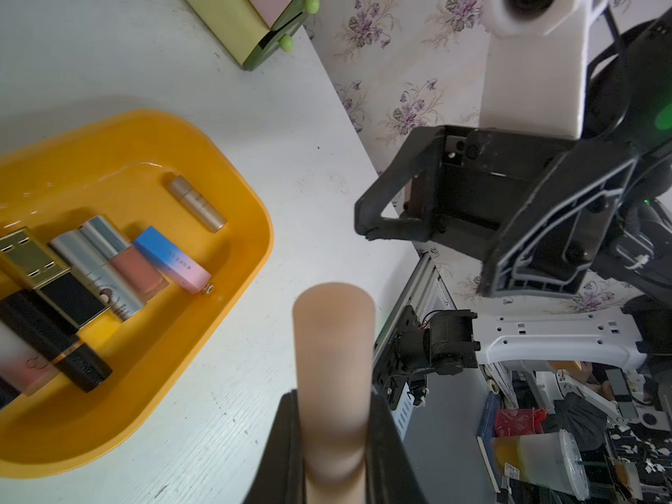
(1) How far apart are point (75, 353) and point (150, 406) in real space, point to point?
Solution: roughly 7.0 cm
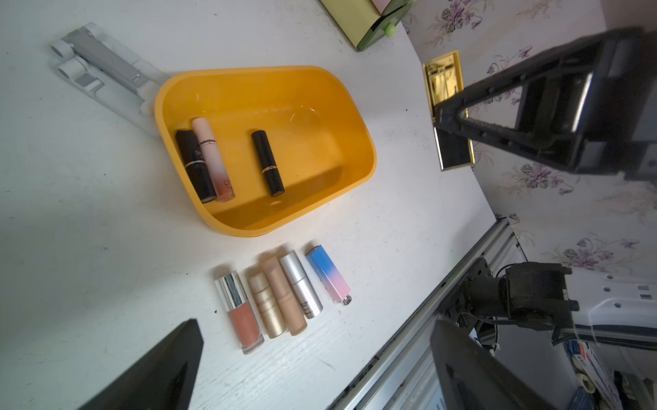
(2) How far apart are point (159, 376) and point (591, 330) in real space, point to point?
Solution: roughly 47.4 cm
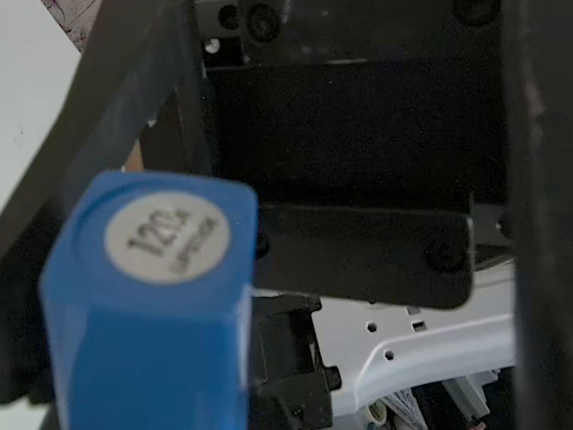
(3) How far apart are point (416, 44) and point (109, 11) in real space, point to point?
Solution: roughly 6.0 cm
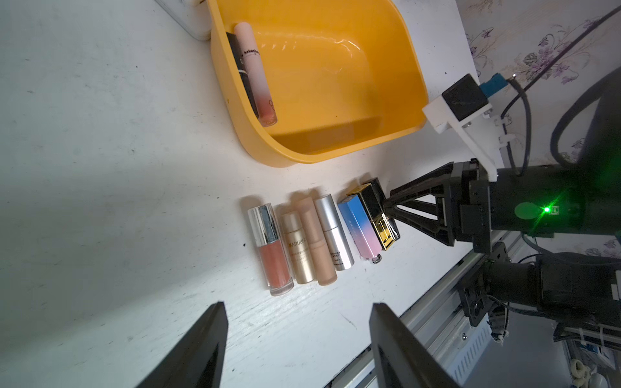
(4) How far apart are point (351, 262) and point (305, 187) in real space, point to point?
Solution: roughly 8.9 cm
